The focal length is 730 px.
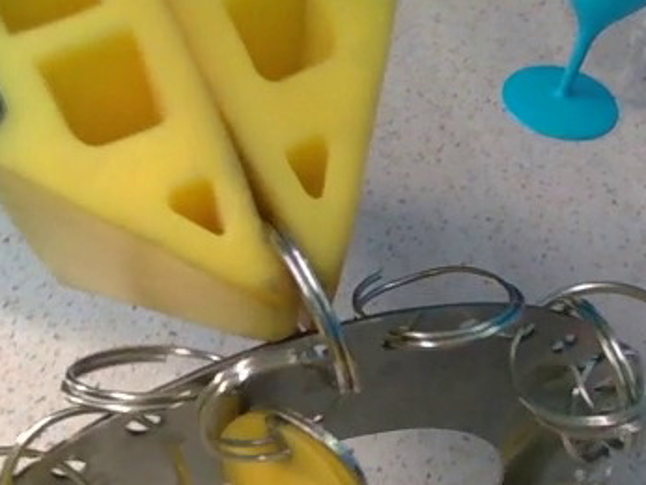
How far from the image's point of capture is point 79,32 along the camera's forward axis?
0.074 metres

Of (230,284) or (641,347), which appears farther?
(641,347)

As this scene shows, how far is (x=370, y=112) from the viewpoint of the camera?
82 millimetres

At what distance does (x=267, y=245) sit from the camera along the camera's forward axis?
77 millimetres

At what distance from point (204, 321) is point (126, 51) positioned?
3.2 cm

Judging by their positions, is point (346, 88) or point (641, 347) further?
point (641, 347)

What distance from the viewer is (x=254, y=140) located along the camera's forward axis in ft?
0.255

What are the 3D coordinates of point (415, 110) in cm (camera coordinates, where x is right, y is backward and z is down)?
(5.8, -48.4, -8.2)

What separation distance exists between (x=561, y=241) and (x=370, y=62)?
1.176ft

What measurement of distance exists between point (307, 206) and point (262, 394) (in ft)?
0.092

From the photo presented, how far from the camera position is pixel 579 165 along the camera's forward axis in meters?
0.461

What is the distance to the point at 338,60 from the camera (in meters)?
0.081

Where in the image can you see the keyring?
[406, 355]

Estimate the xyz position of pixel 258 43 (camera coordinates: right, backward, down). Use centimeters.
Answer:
(-0.7, -8.5, -2.2)

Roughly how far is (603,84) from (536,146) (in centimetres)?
8.8

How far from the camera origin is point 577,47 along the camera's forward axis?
46.9 centimetres

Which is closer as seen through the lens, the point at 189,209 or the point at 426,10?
the point at 189,209

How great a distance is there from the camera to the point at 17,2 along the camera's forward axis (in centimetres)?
7.6
